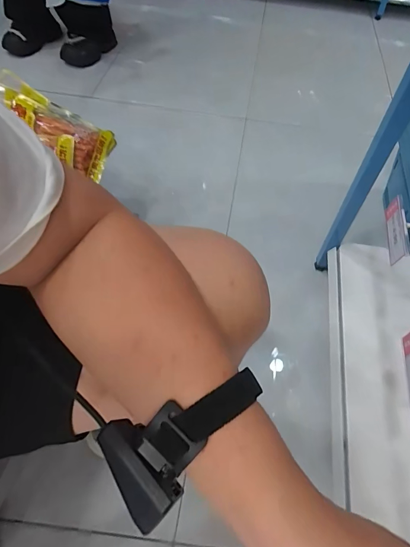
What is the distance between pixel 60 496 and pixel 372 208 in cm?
98.2

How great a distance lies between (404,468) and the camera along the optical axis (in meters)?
0.592

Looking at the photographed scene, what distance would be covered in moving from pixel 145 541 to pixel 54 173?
67.6 centimetres

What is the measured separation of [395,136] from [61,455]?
2.661ft

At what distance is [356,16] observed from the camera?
162.0cm

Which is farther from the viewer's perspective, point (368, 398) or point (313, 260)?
point (313, 260)

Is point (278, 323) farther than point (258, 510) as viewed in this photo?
Yes

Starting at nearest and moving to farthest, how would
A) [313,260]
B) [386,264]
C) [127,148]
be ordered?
1. [386,264]
2. [313,260]
3. [127,148]

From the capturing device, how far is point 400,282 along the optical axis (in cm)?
73.8

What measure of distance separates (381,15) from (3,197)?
7.244ft

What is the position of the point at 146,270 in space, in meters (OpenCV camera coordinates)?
(-0.041, -0.004, 0.260)

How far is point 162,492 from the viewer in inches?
10.19

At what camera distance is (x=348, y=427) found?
0.635 metres

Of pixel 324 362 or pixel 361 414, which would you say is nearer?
pixel 361 414

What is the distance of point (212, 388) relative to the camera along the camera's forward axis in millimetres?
242

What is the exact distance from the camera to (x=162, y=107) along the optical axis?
125.9 centimetres

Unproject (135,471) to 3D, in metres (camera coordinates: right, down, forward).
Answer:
(-0.045, 0.131, 0.266)

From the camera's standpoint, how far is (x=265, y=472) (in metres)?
0.222

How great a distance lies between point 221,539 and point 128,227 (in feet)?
2.060

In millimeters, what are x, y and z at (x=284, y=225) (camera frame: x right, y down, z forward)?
(233, -143, 970)

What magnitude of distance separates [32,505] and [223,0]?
209.1 cm

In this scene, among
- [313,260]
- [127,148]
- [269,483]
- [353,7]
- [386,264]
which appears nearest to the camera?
[269,483]

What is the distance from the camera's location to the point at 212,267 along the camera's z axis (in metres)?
0.328
